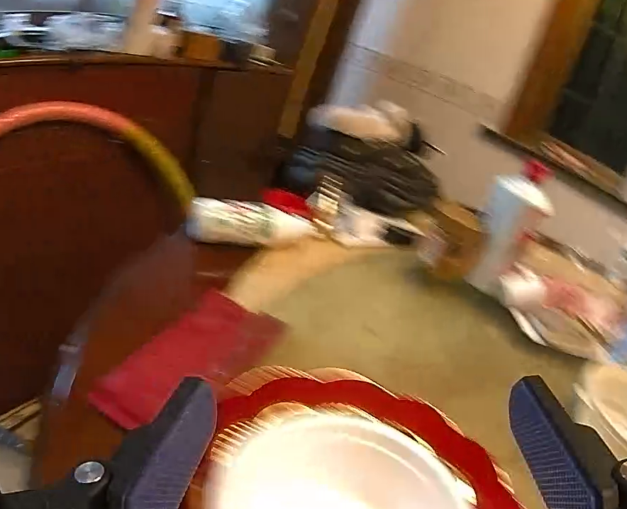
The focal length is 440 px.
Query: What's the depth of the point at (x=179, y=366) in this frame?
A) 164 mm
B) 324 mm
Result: B
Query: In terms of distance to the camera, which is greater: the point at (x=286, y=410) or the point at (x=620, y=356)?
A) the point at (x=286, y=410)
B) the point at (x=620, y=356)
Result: B
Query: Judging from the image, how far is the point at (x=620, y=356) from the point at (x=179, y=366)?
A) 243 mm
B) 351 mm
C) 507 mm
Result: C
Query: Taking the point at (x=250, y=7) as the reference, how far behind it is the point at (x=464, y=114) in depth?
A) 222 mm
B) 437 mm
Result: B
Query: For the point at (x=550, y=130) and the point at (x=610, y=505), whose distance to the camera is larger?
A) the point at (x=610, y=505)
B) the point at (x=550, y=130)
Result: B
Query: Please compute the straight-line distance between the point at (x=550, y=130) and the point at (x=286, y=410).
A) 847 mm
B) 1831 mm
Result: B
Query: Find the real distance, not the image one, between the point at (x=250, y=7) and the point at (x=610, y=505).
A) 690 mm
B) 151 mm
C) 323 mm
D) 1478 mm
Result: D
